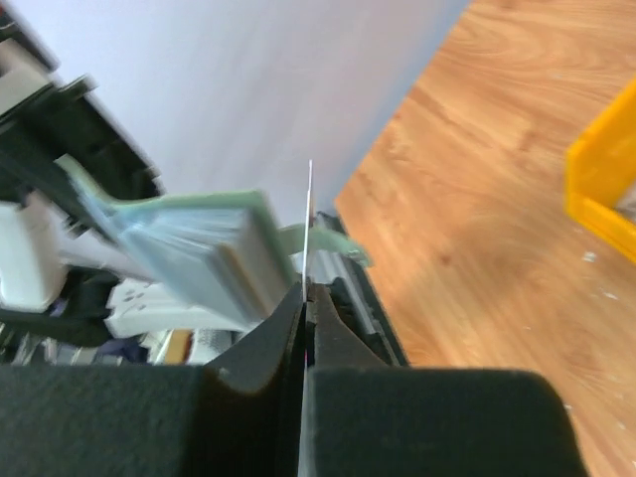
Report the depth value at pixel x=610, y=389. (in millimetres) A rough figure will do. 322 millimeters
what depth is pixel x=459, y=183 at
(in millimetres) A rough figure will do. 553 millimeters
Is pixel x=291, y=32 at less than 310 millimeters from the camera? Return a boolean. false
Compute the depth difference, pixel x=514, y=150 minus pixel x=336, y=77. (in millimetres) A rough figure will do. -255 millimeters
